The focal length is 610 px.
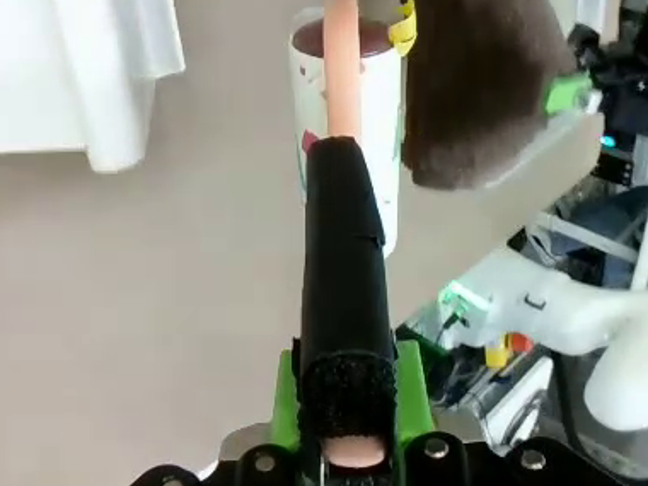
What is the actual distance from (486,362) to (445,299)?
0.751 feet

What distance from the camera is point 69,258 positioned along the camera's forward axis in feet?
1.17

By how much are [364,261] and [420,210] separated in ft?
1.60

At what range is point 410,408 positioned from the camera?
123 millimetres

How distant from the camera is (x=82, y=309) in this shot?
379mm

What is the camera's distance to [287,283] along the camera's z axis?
0.51m

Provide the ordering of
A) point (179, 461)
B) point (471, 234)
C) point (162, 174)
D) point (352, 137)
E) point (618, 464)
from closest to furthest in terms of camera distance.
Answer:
point (352, 137) < point (162, 174) < point (179, 461) < point (471, 234) < point (618, 464)

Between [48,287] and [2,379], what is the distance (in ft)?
0.23

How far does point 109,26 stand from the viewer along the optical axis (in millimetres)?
229

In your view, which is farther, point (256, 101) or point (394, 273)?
point (394, 273)

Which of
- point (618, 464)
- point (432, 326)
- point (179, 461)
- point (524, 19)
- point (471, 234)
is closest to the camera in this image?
point (524, 19)

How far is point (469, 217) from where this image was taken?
70.3 centimetres

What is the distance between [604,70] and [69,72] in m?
0.34

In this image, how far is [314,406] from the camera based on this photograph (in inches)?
4.80

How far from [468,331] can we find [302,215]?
60.5cm

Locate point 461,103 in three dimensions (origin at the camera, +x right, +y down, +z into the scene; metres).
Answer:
(0.092, -0.094, 0.399)

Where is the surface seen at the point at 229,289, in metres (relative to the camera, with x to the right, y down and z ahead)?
(-0.073, 0.036, 0.469)

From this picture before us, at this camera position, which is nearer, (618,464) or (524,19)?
(524,19)

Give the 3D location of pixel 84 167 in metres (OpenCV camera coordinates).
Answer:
(-0.142, -0.044, 0.344)

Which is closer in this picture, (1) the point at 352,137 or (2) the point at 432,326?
(1) the point at 352,137

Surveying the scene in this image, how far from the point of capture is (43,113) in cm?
26.3

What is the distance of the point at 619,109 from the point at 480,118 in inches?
3.97

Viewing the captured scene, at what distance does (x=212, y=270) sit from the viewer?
44.9cm
